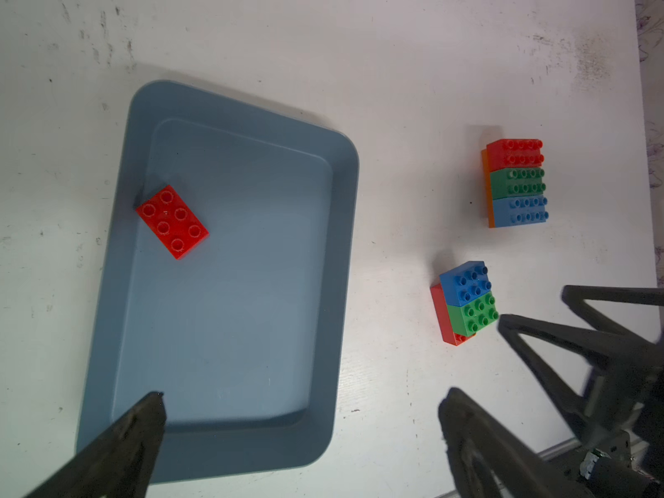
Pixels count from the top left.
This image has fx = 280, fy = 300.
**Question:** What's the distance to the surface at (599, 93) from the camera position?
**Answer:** 49.8 cm

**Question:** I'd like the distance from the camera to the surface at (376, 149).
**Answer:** 31.5 cm

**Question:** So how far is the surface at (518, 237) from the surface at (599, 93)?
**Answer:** 30.3 cm

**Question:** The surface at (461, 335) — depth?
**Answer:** 31.8 cm

